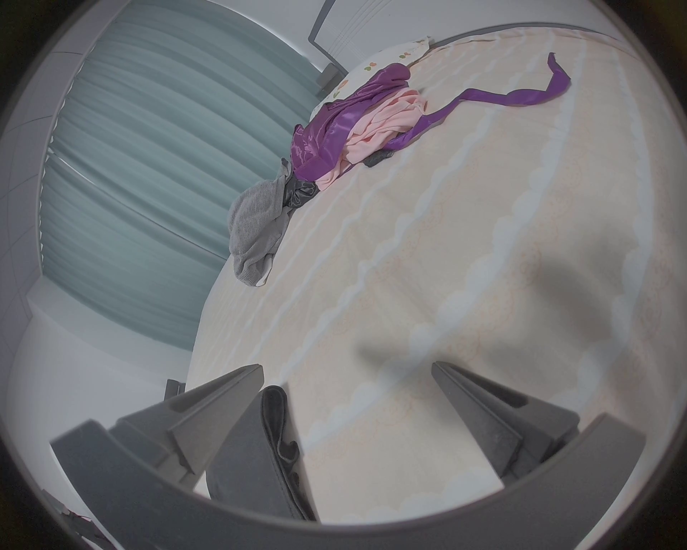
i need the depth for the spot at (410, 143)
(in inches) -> Estimated at 7.6 in.
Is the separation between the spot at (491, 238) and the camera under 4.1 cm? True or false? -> false
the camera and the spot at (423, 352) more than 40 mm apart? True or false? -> true
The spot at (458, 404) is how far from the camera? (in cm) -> The camera is 6.2 cm from the spot at (458, 404).
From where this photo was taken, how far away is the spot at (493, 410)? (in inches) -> It's about 1.7 in away.
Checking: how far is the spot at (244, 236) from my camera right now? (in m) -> 0.347 m from the camera.
